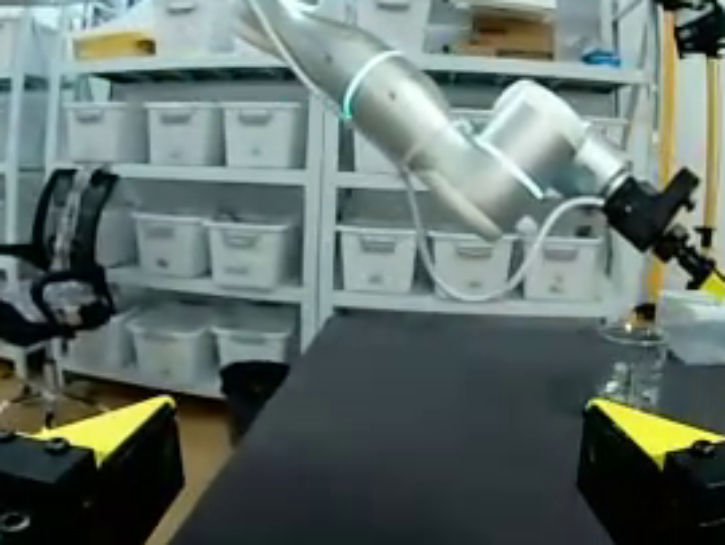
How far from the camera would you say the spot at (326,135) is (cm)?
Looks like 191.2 cm.
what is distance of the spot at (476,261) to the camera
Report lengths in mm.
Approximately 1873 mm.
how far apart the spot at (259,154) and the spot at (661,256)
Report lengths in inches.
Roughly 62.7 in.
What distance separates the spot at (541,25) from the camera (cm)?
That's 197.5 cm.
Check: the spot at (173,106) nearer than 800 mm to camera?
nope
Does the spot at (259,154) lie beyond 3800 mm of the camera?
nope
